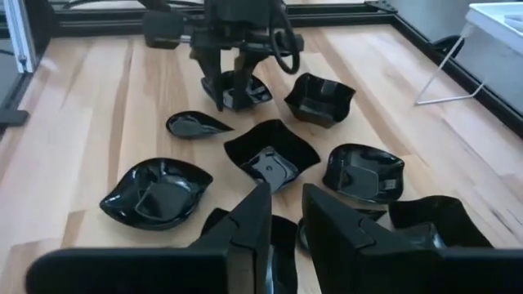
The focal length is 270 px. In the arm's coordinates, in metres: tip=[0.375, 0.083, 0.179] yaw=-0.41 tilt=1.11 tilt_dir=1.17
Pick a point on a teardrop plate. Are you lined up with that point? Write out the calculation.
Teardrop plate: at (200, 123)
Spot straight below the gripper: below the picture
Offset right in the picture ≈ -0.097 m
Offset up in the picture ≈ 0.213 m
Picture right, in the arm's axes = (cos(yaw), sin(yaw)) = (cos(-0.41), sin(-0.41)) = (0.917, -0.399)
Picture up, in the arm's axes = (-sin(yaw), cos(yaw)) = (0.399, 0.917)
Move = offset right × picture right + offset up × picture up = -0.097 × (0.917, -0.399) + 0.213 × (0.399, 0.917) = (-0.004, 0.234) m
New position = tip + move = (0.375, 0.083) + (-0.004, 0.234) = (0.371, 0.317) m
Distance to move = √((-0.004)² + 0.234²) = 0.234 m
Lined up (within 0.02 m)? 0.234 ≥ 0.02, so no
